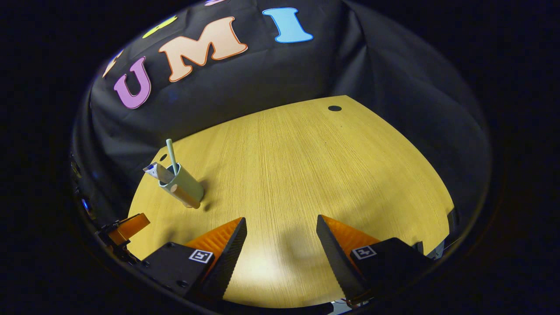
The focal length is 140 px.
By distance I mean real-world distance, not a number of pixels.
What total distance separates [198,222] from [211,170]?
0.635 ft

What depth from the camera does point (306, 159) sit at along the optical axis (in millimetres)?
372

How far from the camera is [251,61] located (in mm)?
438

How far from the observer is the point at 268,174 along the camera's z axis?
0.359 metres

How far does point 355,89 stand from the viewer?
1.949ft

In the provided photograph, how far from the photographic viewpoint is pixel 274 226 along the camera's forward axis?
10.11 inches

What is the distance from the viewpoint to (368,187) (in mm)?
271

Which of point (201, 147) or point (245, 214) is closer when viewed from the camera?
point (245, 214)

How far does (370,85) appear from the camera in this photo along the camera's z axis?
0.562 meters

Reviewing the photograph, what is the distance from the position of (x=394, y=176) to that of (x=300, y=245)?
0.941 ft

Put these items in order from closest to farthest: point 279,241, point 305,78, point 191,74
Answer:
point 279,241
point 191,74
point 305,78

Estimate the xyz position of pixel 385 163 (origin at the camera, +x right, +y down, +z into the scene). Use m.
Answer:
(0.283, 0.007, 0.300)

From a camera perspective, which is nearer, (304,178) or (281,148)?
(304,178)

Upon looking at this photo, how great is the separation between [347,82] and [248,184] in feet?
2.385

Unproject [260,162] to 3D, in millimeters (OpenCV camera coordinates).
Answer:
(-53, 6, 395)

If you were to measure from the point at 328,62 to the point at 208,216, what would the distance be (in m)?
0.821

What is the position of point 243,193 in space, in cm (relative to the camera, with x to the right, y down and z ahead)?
(-9.1, 9.0, 33.3)

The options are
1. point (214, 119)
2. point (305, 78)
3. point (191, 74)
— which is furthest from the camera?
point (214, 119)

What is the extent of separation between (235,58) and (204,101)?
263 mm

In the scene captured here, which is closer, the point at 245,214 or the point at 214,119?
the point at 245,214

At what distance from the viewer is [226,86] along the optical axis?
1.646 ft

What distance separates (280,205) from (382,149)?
337 mm

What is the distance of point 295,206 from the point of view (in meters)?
0.282
